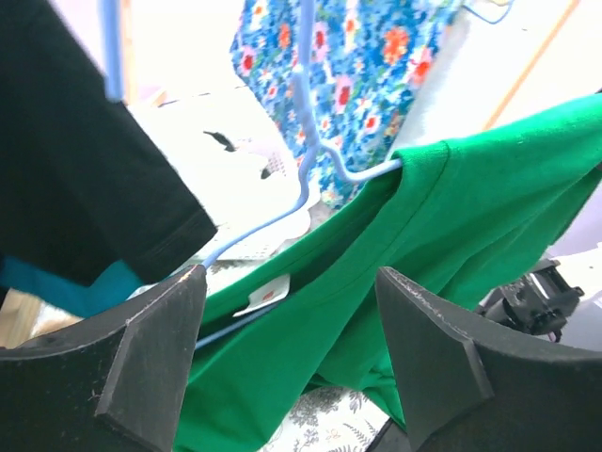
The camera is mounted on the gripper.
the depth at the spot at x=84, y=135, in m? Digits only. 0.197
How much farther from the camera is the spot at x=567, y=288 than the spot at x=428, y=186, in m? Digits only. 0.323
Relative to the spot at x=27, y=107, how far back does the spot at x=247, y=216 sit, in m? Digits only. 0.345
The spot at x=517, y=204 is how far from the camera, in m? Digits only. 0.183
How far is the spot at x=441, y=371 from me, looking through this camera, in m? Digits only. 0.083
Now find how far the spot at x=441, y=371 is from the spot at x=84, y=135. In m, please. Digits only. 0.204
